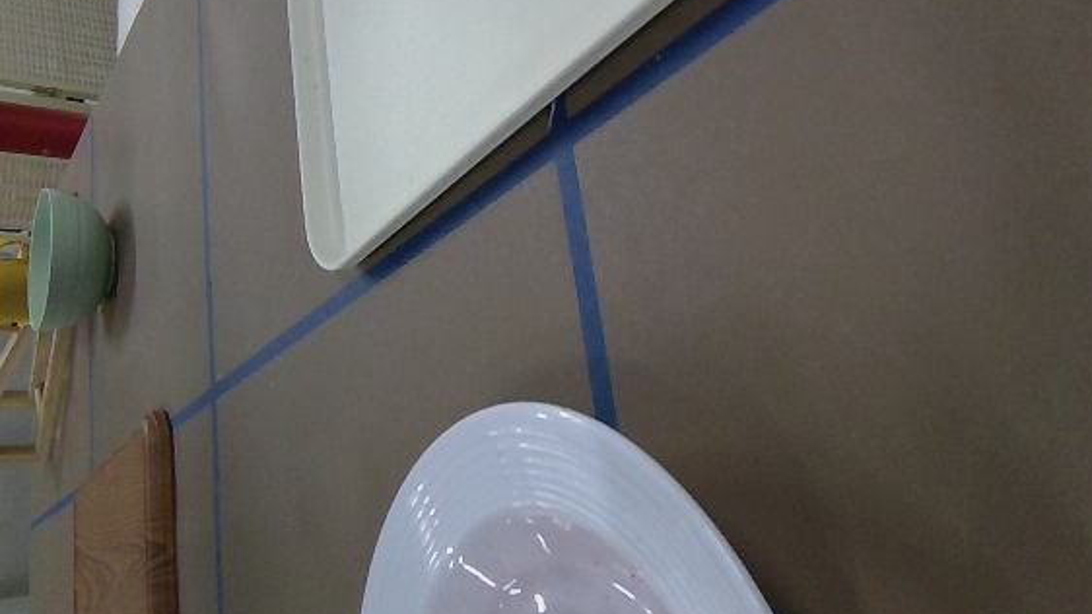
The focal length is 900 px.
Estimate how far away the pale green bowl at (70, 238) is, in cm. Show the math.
True span ≈ 11.8 cm
Edges: (68, 325), (77, 197)
Apparent span = √((77 − 68)² + (325 − 197)²) = 128 px
Distance from the camera = focal length × true span ÷ apparent span = 900 × 11.8 ÷ 128 = 83.0 cm
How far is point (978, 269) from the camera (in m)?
0.19
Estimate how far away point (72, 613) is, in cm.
84.2
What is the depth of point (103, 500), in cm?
77.1
